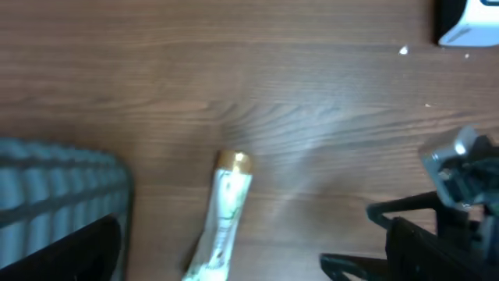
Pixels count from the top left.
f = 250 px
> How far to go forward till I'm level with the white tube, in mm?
136
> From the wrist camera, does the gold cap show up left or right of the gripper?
left
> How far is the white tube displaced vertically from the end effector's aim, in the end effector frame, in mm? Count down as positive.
202
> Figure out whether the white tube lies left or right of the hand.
left
